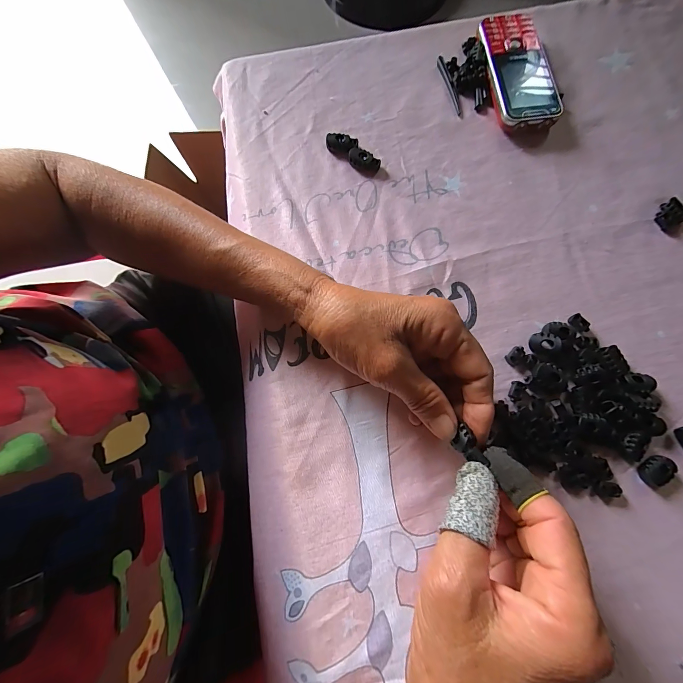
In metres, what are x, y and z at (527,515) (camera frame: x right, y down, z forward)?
(0.096, 0.088, 0.166)

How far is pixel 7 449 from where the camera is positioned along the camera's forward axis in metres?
0.154

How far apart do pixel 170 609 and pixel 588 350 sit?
1.092 feet

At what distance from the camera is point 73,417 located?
7.05 inches

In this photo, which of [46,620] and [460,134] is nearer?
[46,620]

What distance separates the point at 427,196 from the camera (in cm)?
27.8

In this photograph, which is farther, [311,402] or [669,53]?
[669,53]

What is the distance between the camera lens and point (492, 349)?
251mm

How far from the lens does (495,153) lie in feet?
0.924

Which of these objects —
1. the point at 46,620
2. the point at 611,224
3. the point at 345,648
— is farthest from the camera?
the point at 611,224

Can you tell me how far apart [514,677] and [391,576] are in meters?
0.099

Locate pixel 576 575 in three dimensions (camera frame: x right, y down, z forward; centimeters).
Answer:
(10.4, 10.3, 14.4)

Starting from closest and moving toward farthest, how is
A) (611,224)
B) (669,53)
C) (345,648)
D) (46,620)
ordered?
(46,620) → (345,648) → (611,224) → (669,53)

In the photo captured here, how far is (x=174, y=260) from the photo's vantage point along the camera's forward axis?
0.234 meters

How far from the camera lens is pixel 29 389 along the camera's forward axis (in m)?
0.172

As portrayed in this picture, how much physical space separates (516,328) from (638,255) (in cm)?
12.5

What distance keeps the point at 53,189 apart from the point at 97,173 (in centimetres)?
2.8

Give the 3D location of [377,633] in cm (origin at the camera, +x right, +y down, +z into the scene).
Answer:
(2.5, 19.0, 22.1)

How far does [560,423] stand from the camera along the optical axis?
23.3cm

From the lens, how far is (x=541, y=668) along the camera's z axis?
13.3cm

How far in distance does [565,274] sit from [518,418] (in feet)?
0.418

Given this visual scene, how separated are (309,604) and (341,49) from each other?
47.2 cm
